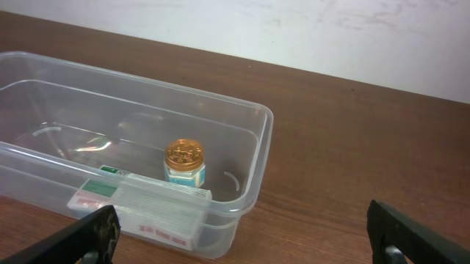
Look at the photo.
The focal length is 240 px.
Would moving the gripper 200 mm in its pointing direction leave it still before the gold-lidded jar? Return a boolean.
false
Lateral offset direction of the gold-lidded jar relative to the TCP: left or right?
Left, as far as I can tell.
